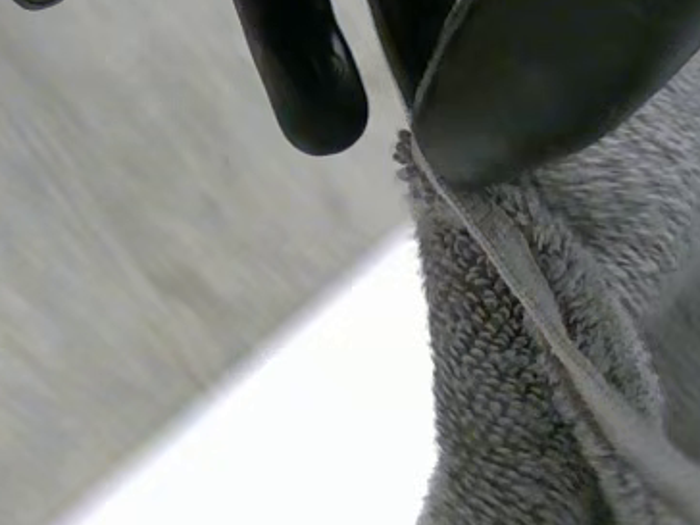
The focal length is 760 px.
Range to point x=195, y=318? Round it.
=> 0.72 m
How far apart, point to point, are point x=68, y=45 and point x=112, y=252? Round it.
=> 0.19 m
Work out how far point x=162, y=350 is from the camera's viewpoint. Round it.
=> 0.70 m
How far does point x=112, y=252 lie from the point of view of this shot? Round it.
=> 0.67 m
Tell me how far into the scene point x=20, y=220 sits, measured from the camera. Round it.
=> 0.63 m
How far off is point x=68, y=45 from whoever took this picture? Round it.
=> 0.65 m
